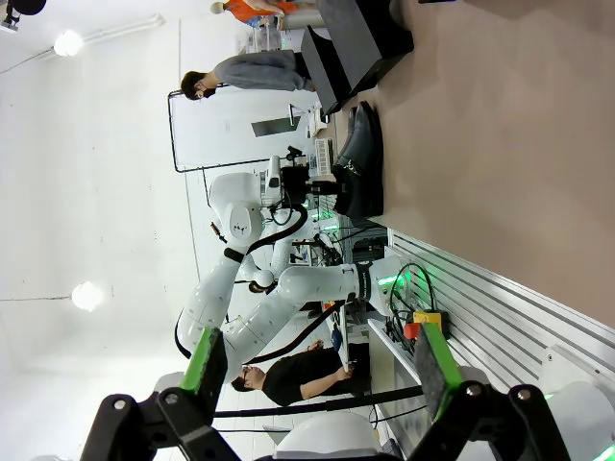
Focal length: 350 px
Could you estimate how far point 222,197 is from the camera, in cm? Round it.

80 centimeters

Verify: point 391,344 has smaller depth from the camera than point 350,260.

yes

What's the depth of point 570,378 in this frame, in cm? Round it.

35 centimeters

What's the camera depth reading for point 564,282, in cm? Round it.

25 centimeters

